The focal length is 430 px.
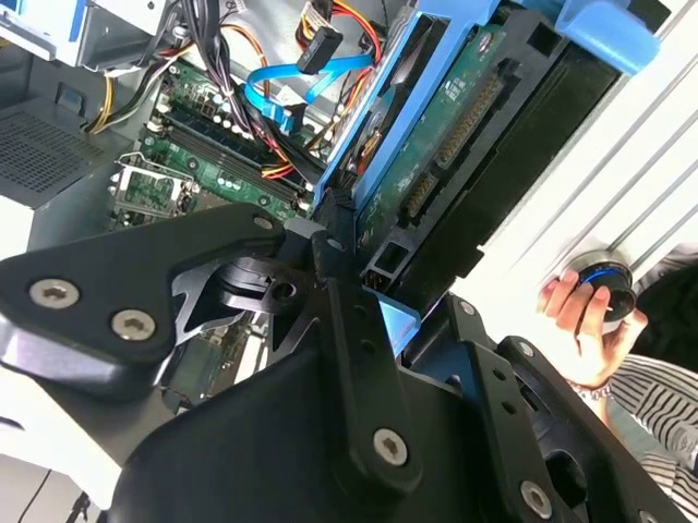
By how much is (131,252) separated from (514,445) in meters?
0.08

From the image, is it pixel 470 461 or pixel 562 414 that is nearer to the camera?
pixel 470 461

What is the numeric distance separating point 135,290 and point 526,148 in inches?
3.33

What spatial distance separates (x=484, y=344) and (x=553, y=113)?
58 mm

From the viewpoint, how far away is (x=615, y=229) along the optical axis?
1.502ft

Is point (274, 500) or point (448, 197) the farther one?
point (448, 197)

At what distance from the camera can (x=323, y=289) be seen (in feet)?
0.32

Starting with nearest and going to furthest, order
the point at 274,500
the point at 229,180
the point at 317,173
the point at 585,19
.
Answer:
the point at 274,500
the point at 585,19
the point at 317,173
the point at 229,180

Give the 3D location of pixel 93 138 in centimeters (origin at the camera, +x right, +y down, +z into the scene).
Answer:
(-22.8, -10.9, 38.5)

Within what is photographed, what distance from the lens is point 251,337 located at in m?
0.53

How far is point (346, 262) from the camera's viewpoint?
115mm

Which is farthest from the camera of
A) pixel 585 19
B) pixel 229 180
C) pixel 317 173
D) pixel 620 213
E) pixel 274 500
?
pixel 620 213

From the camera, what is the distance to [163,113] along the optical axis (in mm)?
369

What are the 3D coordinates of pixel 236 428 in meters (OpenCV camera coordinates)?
(-0.016, 0.024, 0.062)

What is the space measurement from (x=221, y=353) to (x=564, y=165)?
409 millimetres

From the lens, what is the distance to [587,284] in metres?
0.46

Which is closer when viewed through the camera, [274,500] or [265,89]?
[274,500]

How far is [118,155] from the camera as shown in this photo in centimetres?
39.0

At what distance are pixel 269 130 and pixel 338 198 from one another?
8.10 inches

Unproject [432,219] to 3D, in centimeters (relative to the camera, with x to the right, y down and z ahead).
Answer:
(2.2, -1.0, 10.9)

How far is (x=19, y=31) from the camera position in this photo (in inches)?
8.75

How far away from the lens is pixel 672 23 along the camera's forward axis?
36.1 cm

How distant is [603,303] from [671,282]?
408 millimetres
